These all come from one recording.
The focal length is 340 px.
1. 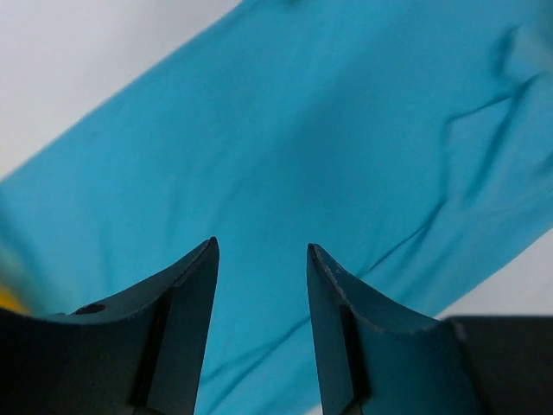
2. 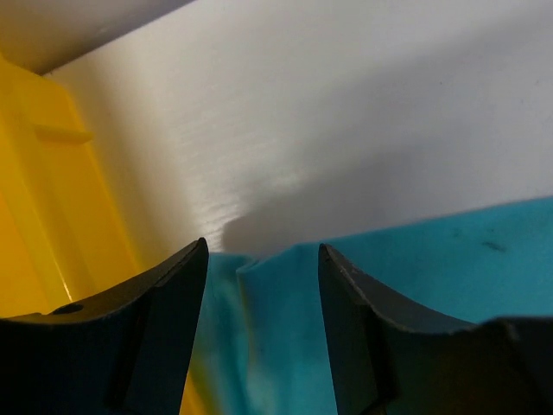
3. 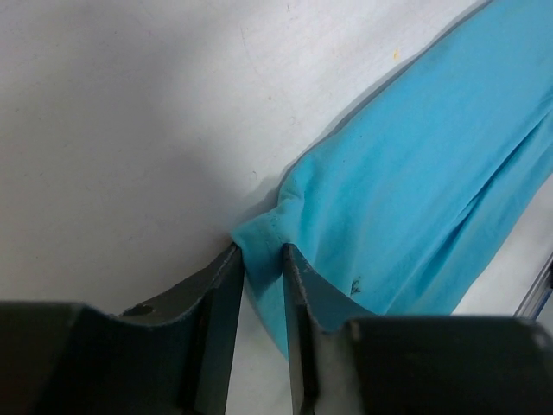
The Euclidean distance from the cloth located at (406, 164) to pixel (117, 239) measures 163 mm.
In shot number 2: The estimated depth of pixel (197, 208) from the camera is 168 mm.
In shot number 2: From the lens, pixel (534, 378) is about 30 mm away.
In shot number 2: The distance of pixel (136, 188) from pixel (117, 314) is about 113 mm.
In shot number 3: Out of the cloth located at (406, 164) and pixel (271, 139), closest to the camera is pixel (271, 139).
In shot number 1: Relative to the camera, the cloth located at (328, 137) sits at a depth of 306 mm.
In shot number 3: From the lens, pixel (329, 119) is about 165 mm away.
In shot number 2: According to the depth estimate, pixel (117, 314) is 69 mm from the camera.
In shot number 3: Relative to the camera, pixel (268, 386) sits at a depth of 187 mm.
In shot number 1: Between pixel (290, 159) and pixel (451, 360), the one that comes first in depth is pixel (451, 360).
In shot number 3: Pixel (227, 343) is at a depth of 118 mm.
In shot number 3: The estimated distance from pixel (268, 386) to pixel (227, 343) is 87 mm.
